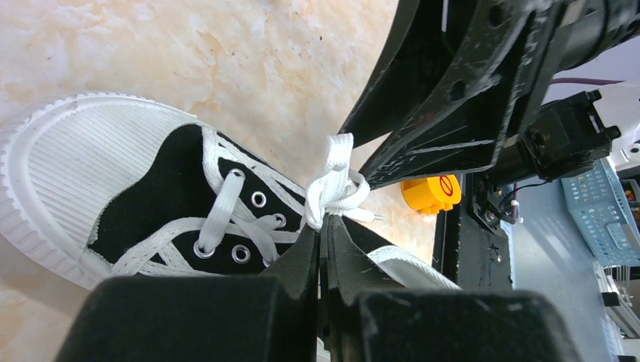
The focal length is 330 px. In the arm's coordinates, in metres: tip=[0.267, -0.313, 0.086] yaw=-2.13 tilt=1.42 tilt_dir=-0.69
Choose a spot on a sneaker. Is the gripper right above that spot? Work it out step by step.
Sneaker: pixel (136, 195)
Going straight down, the gripper lands at: (252, 257)
Gap right in the image ≈ -0.074 m
Gap up in the image ≈ 0.003 m
Image right, in the arm's axes = (cos(yaw), sin(yaw)) = (cos(-2.13), sin(-2.13)) = (-0.531, -0.848)
Image up, in the arm's axes = (-sin(yaw), cos(yaw)) = (0.848, -0.531)
Move = gap right × image right + gap up × image up = -0.074 × (-0.531, -0.848) + 0.003 × (0.848, -0.531) = (0.042, 0.061) m
Target = tip + move = (0.267, -0.313) + (0.042, 0.061) = (0.309, -0.252) m
Length of the move = √(0.042² + 0.061²) = 0.074 m
Lined up (within 0.02 m)? 0.074 ≥ 0.02, so no
